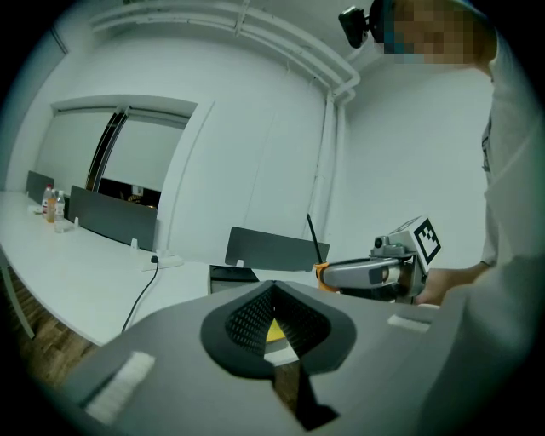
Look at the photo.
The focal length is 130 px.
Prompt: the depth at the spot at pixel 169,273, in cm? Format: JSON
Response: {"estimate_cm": 45.4}

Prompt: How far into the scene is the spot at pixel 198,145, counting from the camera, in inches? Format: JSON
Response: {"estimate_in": 28.4}

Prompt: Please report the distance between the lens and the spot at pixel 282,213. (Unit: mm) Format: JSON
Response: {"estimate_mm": 969}

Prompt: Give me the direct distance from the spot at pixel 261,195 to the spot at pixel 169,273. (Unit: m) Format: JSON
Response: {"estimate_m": 0.718}

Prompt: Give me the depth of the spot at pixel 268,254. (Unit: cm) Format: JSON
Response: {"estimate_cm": 81.3}

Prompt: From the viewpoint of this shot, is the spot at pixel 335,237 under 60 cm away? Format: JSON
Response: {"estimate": false}

